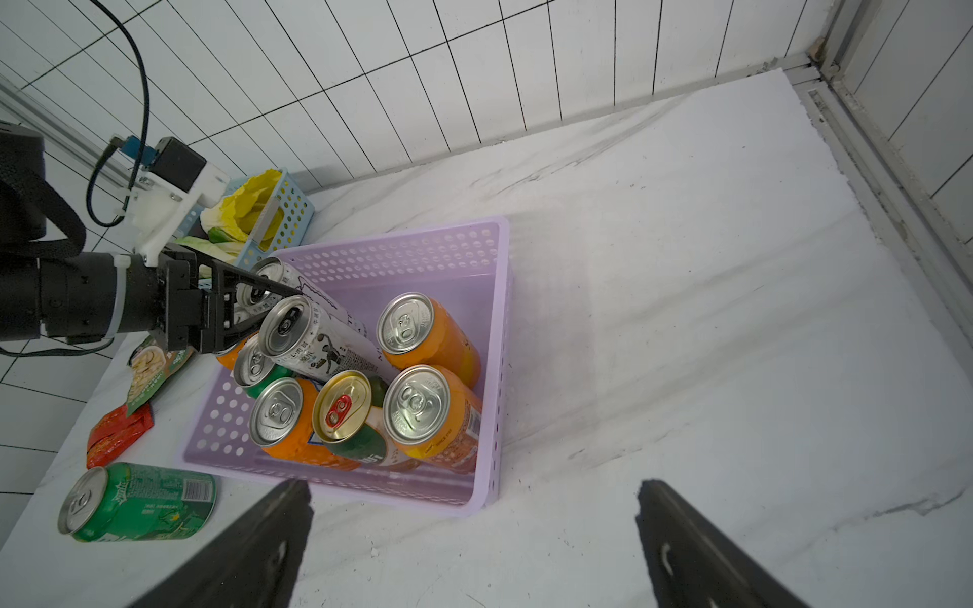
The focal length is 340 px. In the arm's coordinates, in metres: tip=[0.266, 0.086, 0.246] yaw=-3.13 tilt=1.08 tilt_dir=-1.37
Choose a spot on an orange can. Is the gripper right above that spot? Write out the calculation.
Orange can: pixel (434, 408)
Spot straight below the gripper: (566, 531)
Error right in the picture ≈ -0.071 m
Error up in the picture ≈ 0.066 m
Picture right, in the arm's axes = (cos(yaw), sin(yaw)) = (cos(-3.13), sin(-3.13)) = (-1.000, -0.012)
Picture up, in the arm's axes = (-sin(yaw), cos(yaw)) = (0.012, -1.000)
Move = error right × picture right + error up × picture up = -0.071 × (-1.000, -0.012) + 0.066 × (0.012, -1.000) = (0.072, -0.065) m
Target = tip + move = (0.266, 0.086) + (0.072, -0.065) = (0.338, 0.021) m
Distance to move = √(0.072² + (-0.065)²) = 0.097 m
Lined up (within 0.02 m)? 0.097 ≥ 0.02, so no
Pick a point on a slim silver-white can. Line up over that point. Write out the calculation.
Slim silver-white can: pixel (305, 340)
Spot straight below the gripper: (566, 531)
Error right in the picture ≈ -0.179 m
Error up in the picture ≈ 0.120 m
Picture right, in the arm's axes = (cos(yaw), sin(yaw)) = (cos(-3.13), sin(-3.13)) = (-1.000, -0.012)
Picture up, in the arm's axes = (-sin(yaw), cos(yaw)) = (0.012, -1.000)
Move = error right × picture right + error up × picture up = -0.179 × (-1.000, -0.012) + 0.120 × (0.012, -1.000) = (0.180, -0.118) m
Target = tip + move = (0.266, 0.086) + (0.180, -0.118) = (0.446, -0.032) m
Distance to move = √(0.180² + (-0.118)²) = 0.215 m
Lined up before moving (within 0.02 m)? 0.215 ≥ 0.02, so no
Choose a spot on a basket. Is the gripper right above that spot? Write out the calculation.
Basket: pixel (451, 262)
Spot straight below the gripper: (566, 531)
Error right in the picture ≈ -0.100 m
Error up in the picture ≈ 0.261 m
Picture right, in the arm's axes = (cos(yaw), sin(yaw)) = (cos(-3.13), sin(-3.13)) = (-1.000, -0.012)
Picture up, in the arm's axes = (-sin(yaw), cos(yaw)) = (0.012, -1.000)
Move = error right × picture right + error up × picture up = -0.100 × (-1.000, -0.012) + 0.261 × (0.012, -1.000) = (0.103, -0.260) m
Target = tip + move = (0.266, 0.086) + (0.103, -0.260) = (0.369, -0.174) m
Distance to move = √(0.103² + (-0.260)²) = 0.280 m
Lined up (within 0.02 m)? 0.280 ≥ 0.02, so no
